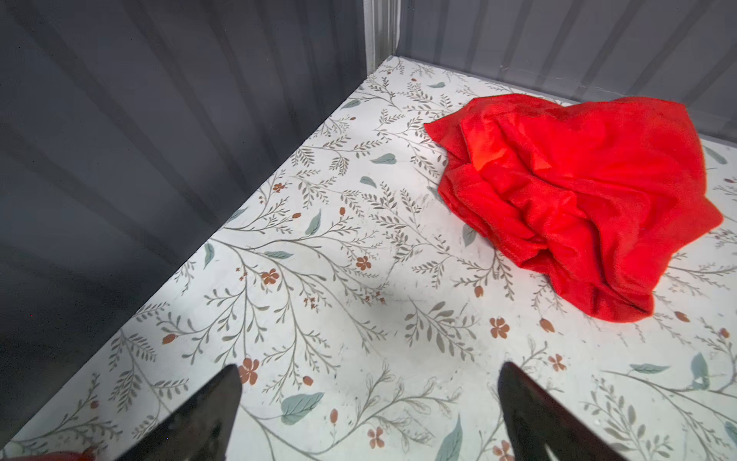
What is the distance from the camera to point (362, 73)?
18.88 inches

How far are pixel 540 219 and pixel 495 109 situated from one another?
0.349ft

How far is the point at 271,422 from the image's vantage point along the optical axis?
0.19 metres

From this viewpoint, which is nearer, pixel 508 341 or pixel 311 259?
pixel 508 341

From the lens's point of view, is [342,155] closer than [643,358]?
No

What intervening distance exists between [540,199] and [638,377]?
14.3 cm

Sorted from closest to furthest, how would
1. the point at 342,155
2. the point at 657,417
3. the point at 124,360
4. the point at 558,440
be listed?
the point at 558,440 < the point at 657,417 < the point at 124,360 < the point at 342,155

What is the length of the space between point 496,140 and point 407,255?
0.13 metres

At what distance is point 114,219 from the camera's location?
0.750ft

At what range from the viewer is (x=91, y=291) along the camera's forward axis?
0.23 meters

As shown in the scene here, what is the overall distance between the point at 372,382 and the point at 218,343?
134 millimetres

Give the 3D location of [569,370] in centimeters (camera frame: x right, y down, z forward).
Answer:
(15.4, 10.1, 19.8)

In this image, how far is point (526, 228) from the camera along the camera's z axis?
8.83 inches

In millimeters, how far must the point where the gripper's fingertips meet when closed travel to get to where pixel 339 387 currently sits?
124

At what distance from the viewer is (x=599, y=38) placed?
1.093 feet

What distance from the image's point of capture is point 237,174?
0.32 m

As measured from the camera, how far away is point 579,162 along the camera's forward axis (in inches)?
8.43

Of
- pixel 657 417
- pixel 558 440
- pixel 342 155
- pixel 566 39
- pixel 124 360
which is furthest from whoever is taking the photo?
pixel 566 39

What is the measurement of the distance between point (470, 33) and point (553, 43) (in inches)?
4.58

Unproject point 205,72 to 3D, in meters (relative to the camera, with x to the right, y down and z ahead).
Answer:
(-0.156, -0.141, 0.247)

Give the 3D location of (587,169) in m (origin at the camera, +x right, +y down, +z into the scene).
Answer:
(0.181, -0.046, 0.213)

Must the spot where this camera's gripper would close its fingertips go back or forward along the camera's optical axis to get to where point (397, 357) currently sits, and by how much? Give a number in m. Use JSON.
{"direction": "forward", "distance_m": 0.114}

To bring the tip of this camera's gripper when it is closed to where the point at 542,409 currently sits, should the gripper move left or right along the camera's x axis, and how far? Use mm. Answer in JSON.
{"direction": "right", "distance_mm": 48}

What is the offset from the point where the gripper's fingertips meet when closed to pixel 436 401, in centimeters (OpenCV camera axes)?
(5.1, 6.8, 9.7)

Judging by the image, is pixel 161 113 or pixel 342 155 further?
pixel 342 155

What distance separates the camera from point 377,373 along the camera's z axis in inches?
7.98

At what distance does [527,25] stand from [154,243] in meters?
0.54
